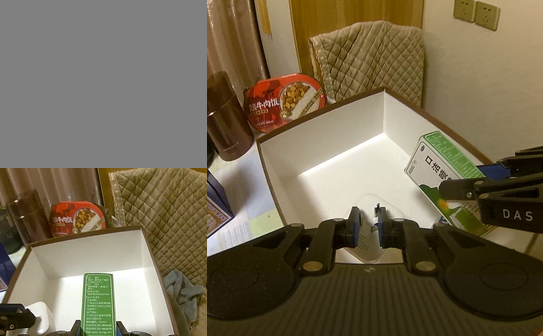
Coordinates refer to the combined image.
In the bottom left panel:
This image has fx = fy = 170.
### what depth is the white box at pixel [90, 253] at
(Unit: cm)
37 cm.

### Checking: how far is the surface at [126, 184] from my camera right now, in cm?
50 cm.

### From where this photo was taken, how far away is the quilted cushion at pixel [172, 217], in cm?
55 cm.

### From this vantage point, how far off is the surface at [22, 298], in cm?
29 cm.

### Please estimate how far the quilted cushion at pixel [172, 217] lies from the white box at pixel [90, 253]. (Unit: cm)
34 cm.

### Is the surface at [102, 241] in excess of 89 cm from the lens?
No.

